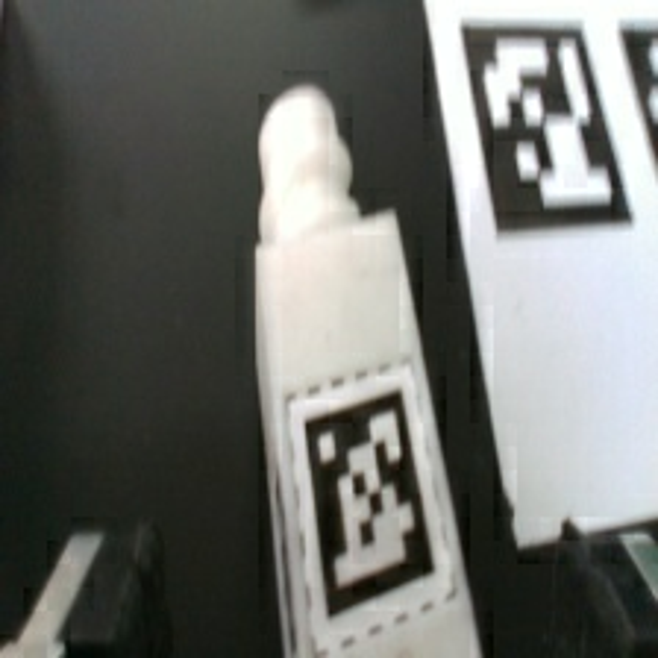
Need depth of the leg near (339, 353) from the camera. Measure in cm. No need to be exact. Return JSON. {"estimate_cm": 9}
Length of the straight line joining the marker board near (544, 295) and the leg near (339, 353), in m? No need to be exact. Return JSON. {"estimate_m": 0.08}
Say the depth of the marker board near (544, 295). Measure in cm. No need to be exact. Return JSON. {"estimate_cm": 14}
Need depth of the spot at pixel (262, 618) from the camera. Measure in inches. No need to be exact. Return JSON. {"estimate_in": 4}
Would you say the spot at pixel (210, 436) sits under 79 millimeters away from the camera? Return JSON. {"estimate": false}
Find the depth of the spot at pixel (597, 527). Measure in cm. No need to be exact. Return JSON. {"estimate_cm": 12}
